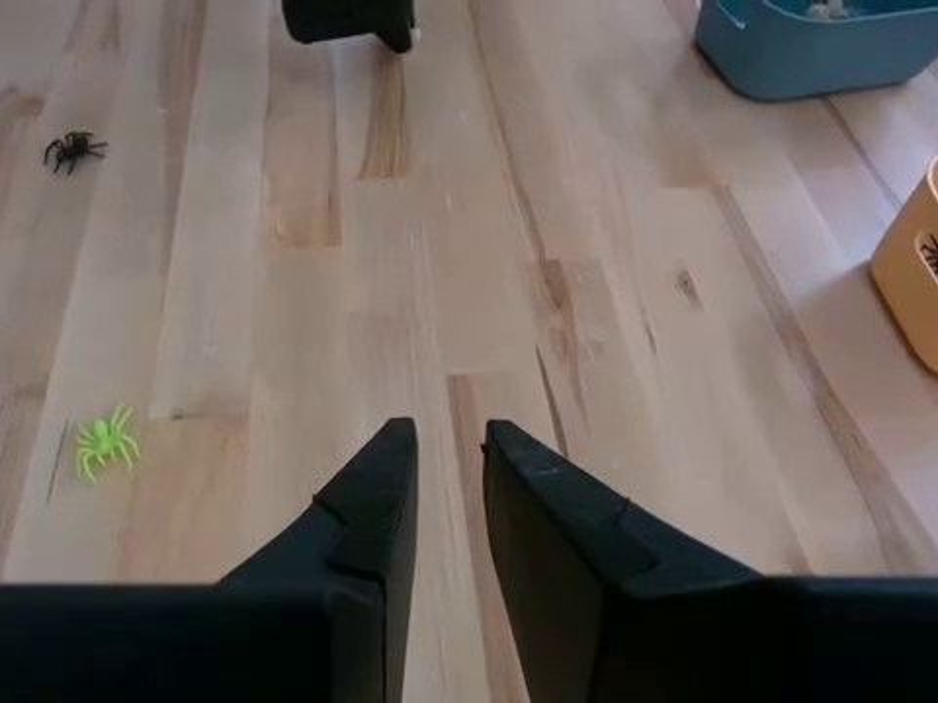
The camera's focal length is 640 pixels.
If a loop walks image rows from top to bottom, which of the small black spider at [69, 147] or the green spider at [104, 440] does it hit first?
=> The small black spider
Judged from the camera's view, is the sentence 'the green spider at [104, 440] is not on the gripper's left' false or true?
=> False
